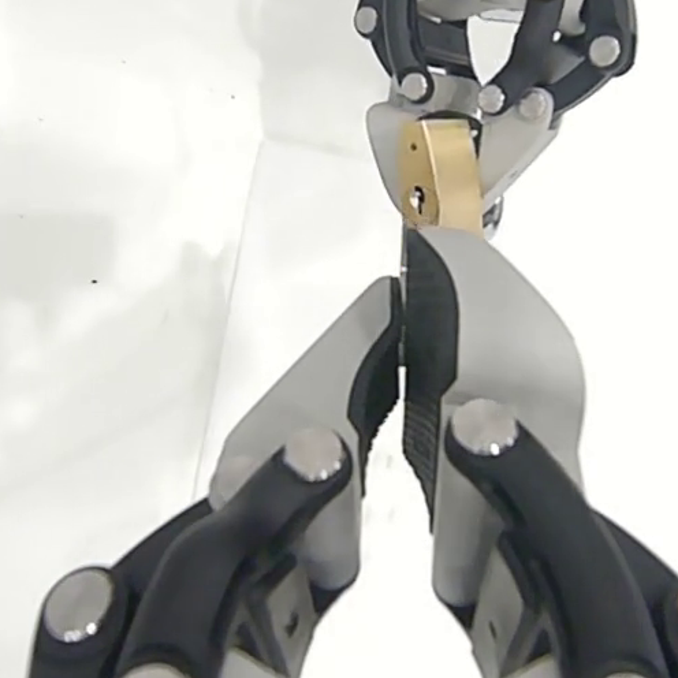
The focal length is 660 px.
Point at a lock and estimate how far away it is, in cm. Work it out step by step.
Position in the image: (443, 175)
Opposite edges: (398, 177), (480, 177)
Span in pixels = 480 - 398 = 82 px
Physical span: about 2.3 cm
Depth = focal length * physical span / span in pixels = 660 * 2.3 / 82 = 18.5 cm
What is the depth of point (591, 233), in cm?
38.4
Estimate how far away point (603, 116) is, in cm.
38.1
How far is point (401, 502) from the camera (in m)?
0.353
